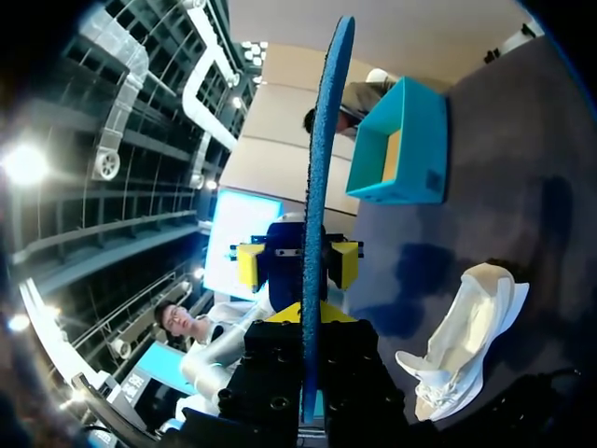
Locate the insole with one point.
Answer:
(317, 188)

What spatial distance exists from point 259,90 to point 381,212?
2.29 meters

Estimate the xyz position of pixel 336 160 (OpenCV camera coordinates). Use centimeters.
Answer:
(28.2, -80.3, 216.4)

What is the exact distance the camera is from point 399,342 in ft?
1.31

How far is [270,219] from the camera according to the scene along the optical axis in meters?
1.84

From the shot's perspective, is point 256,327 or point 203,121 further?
point 203,121

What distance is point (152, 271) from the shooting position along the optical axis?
4.01 m

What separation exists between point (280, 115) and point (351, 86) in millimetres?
1284

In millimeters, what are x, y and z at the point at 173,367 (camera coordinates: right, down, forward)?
(-1743, 1742, 1550)

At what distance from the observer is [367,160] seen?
2.324 feet

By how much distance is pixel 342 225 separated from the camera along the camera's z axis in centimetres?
202.8

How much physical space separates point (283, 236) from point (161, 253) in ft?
19.59

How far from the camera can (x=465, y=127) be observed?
0.29m

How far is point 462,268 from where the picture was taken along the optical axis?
284 millimetres

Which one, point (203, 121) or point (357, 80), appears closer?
point (357, 80)

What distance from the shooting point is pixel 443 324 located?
200mm

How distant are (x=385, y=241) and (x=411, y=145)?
1.146ft

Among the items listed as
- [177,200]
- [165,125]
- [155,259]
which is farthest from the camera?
[177,200]
